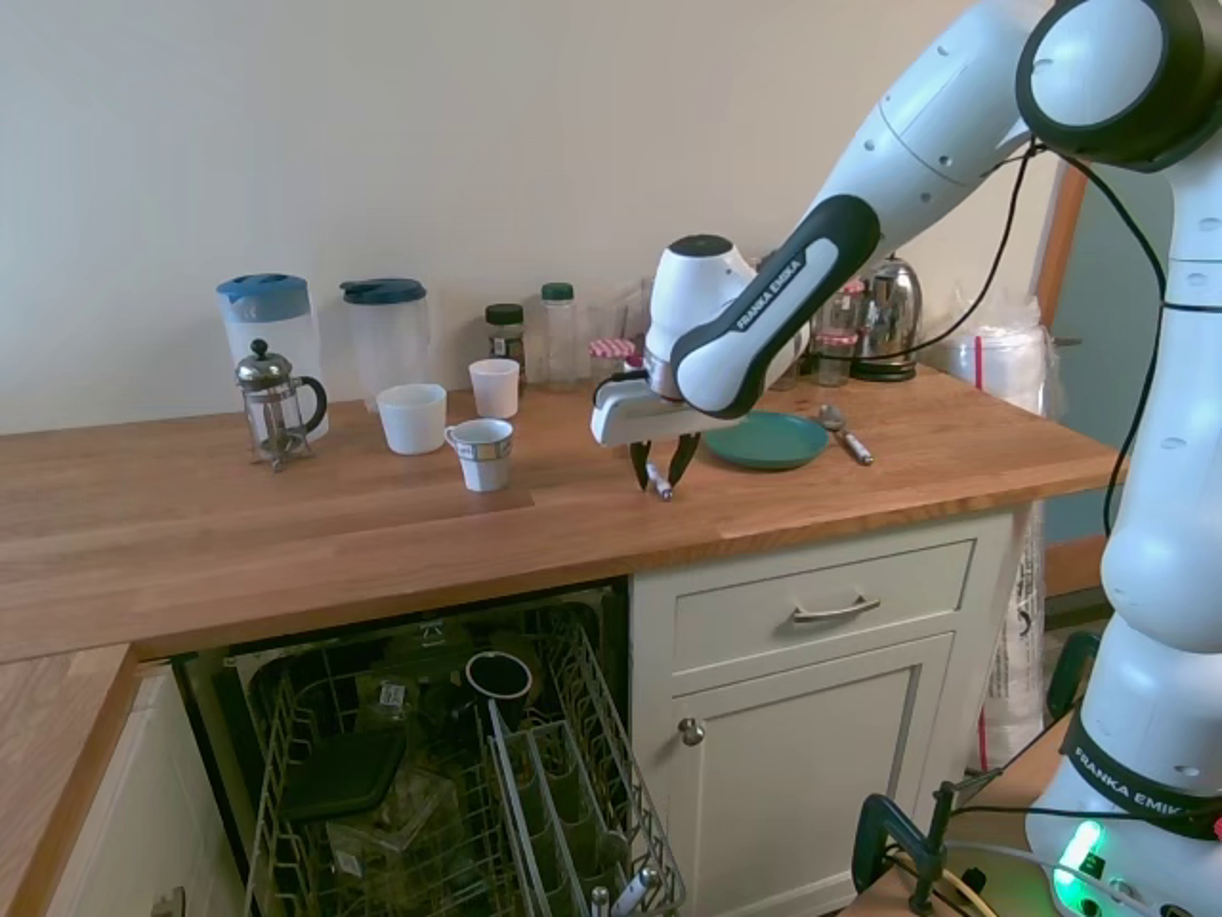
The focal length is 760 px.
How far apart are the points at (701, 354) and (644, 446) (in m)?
0.252
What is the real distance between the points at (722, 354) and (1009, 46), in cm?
31.5
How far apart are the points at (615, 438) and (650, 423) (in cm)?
4.6
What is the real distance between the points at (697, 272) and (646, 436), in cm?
23.0
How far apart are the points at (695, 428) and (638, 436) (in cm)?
7.8
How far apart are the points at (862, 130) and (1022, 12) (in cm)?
13.2
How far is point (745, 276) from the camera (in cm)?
79.2
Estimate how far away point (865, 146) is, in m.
0.618
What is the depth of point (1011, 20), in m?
0.529
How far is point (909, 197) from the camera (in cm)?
61.1
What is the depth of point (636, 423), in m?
0.921
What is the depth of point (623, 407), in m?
0.898
